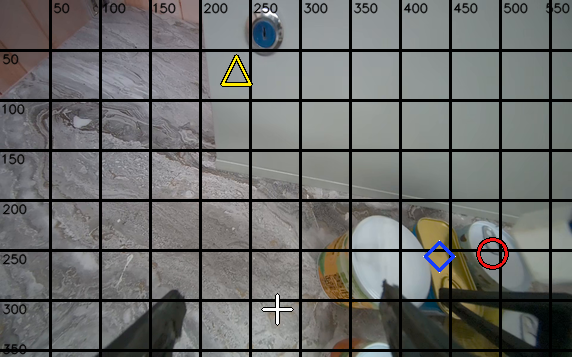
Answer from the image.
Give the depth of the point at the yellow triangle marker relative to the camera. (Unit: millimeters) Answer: Approximately 163 millimeters.
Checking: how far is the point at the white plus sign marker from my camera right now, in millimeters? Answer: The depth is 215 millimeters.
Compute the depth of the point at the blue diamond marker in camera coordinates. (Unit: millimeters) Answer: Around 232 millimeters.
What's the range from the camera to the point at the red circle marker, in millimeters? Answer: About 234 millimeters.
